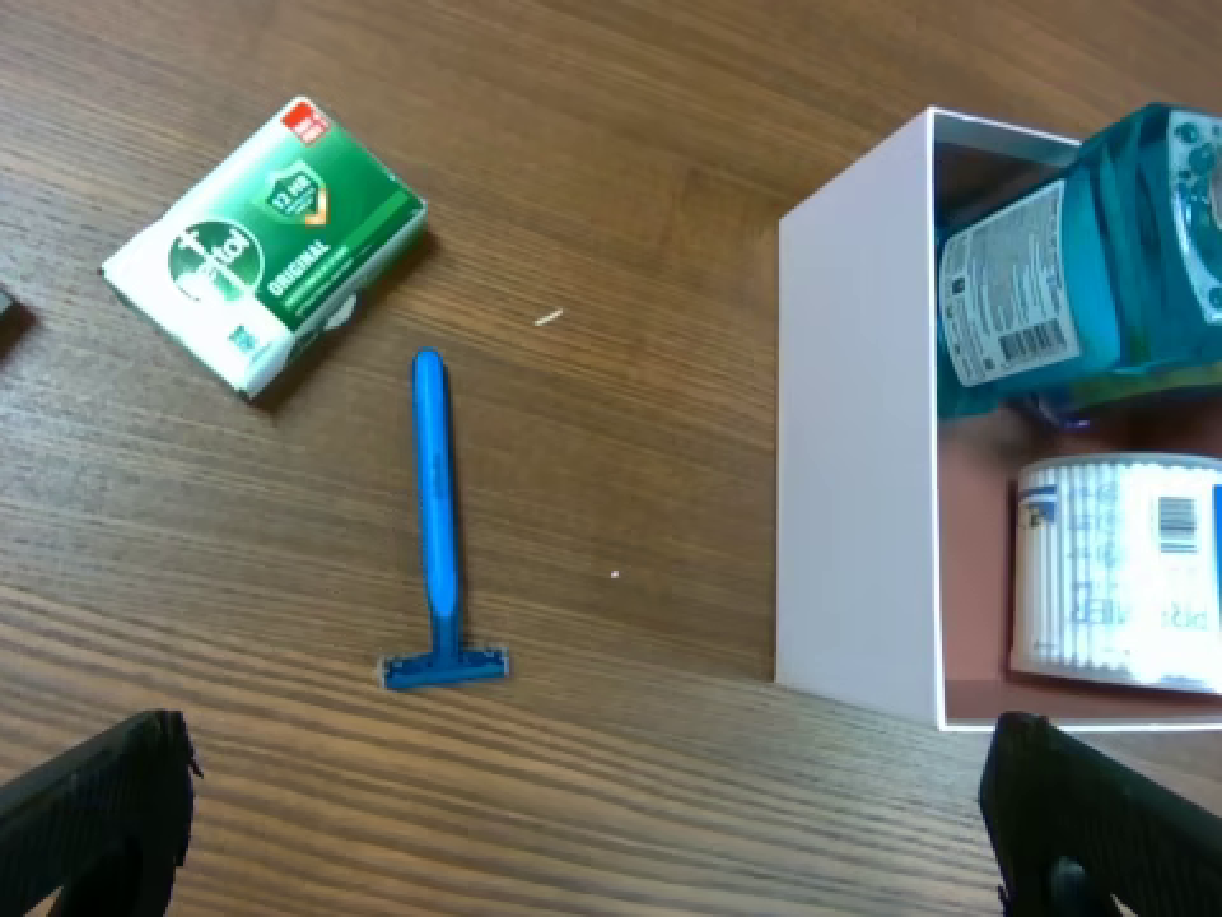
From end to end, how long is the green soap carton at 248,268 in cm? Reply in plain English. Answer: Looks like 8.5 cm.
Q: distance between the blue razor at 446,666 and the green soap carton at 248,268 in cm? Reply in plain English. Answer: About 14.1 cm apart.
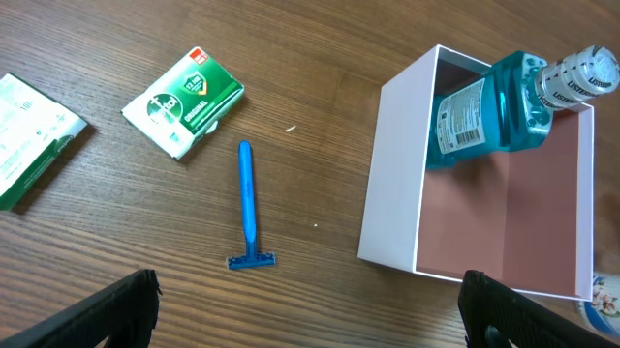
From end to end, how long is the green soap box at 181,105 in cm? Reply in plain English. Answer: Looks like 8.5 cm.
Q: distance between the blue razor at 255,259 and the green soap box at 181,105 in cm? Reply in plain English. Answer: About 14.5 cm apart.
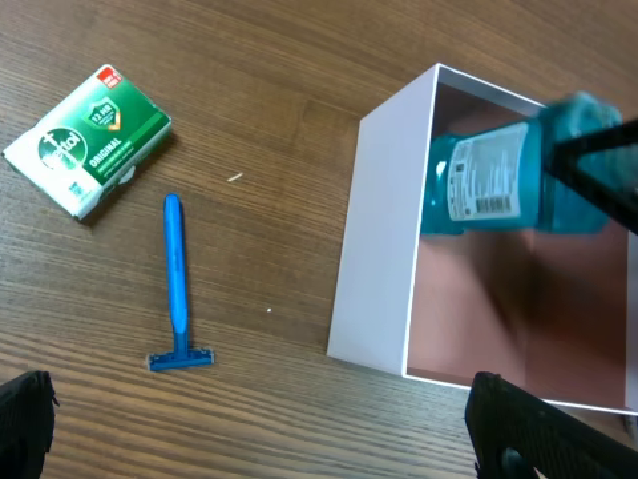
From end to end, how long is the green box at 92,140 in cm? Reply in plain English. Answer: Looks like 8.5 cm.
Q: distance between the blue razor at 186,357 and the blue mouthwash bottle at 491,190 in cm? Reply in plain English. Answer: About 21.7 cm apart.
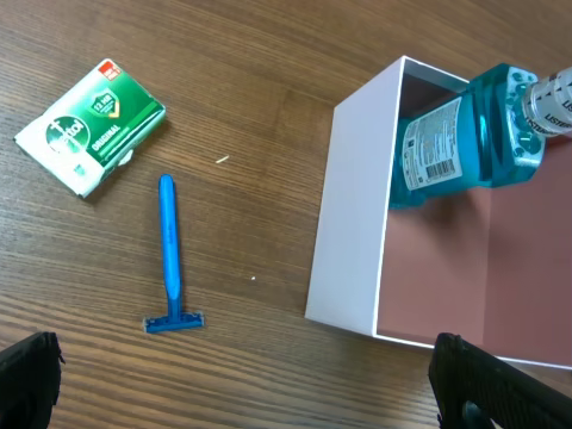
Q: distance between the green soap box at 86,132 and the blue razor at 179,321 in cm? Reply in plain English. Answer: About 14.5 cm apart.
